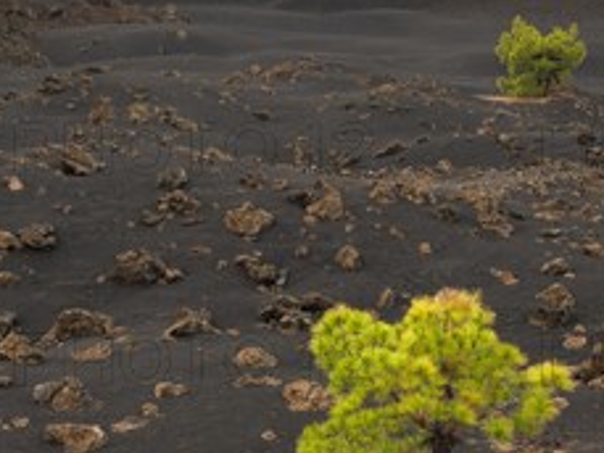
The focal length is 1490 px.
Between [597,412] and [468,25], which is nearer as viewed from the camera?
[597,412]

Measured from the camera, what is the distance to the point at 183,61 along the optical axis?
43983mm

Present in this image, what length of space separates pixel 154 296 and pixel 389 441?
801 cm

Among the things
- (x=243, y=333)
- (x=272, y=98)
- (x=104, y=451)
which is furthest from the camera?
(x=272, y=98)

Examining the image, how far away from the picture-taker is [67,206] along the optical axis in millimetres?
20220

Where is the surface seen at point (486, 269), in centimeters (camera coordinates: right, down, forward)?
(225, 53, 1825)

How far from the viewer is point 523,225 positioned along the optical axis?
819 inches

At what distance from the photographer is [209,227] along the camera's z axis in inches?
769

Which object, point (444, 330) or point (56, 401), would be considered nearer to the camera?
point (444, 330)

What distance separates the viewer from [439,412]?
9.94 meters

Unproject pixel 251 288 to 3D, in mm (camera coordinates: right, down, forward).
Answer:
(-599, 740, 17822)

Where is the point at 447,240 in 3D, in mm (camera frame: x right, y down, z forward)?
(1878, 188, 19402)

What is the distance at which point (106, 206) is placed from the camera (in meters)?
20.2

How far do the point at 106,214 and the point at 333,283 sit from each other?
3.72m

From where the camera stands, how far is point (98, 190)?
20867mm

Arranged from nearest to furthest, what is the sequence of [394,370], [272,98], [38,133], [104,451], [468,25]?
[394,370]
[104,451]
[38,133]
[272,98]
[468,25]

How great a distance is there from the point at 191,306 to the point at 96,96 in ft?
49.3

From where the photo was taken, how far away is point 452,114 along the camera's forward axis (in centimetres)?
3338

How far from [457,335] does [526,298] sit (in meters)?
7.19

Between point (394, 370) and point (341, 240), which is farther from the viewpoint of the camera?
point (341, 240)

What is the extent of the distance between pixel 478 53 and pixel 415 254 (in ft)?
108

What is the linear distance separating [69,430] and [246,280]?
18.1 feet

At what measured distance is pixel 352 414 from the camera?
9.92 metres
